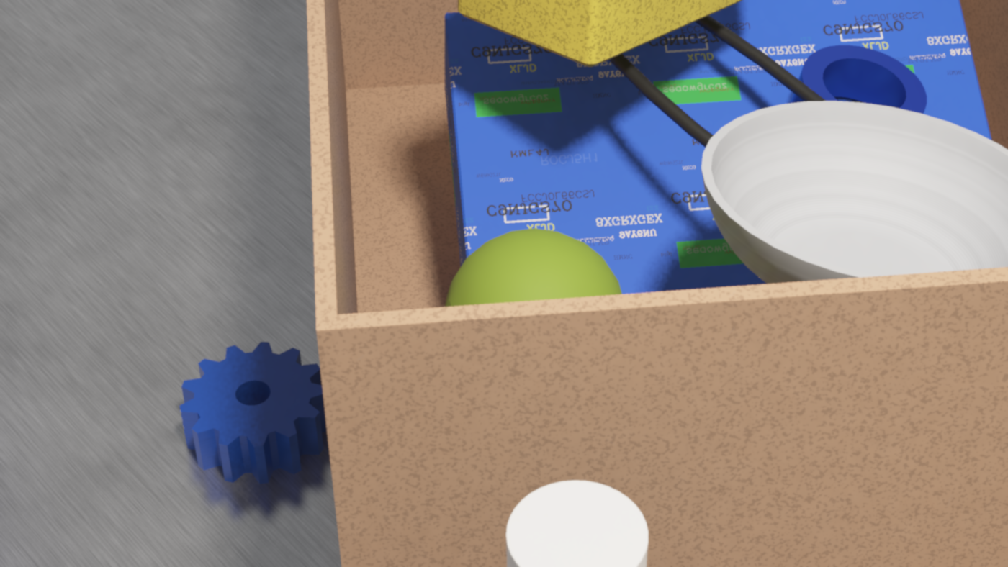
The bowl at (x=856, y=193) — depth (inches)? 24.3 inches
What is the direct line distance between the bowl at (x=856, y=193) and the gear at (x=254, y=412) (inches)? 9.7 inches
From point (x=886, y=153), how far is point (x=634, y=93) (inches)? 5.0 inches
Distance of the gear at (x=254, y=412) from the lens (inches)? 27.9 inches
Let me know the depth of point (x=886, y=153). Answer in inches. 24.3 inches
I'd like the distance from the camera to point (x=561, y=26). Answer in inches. 24.7 inches
